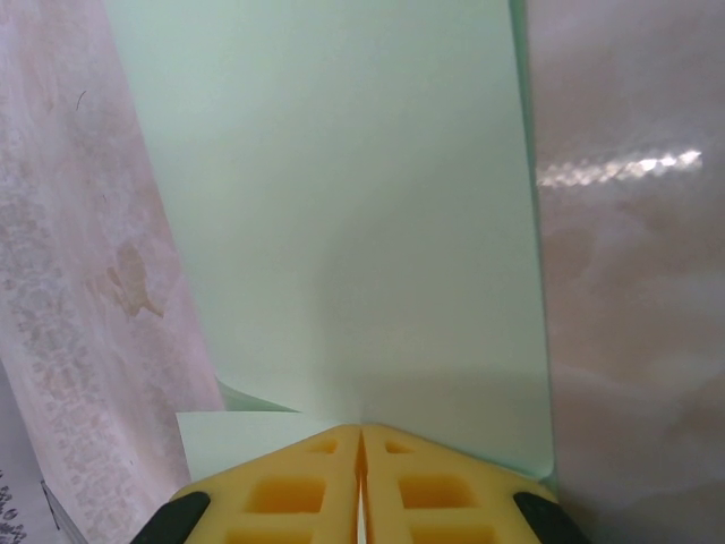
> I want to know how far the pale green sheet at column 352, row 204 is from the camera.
3.1 in
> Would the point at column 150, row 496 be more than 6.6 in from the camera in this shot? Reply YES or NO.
YES
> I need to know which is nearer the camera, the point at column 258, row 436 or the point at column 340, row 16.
the point at column 340, row 16
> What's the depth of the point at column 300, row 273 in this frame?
3.7 in
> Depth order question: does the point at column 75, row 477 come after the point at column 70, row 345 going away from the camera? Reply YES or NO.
YES
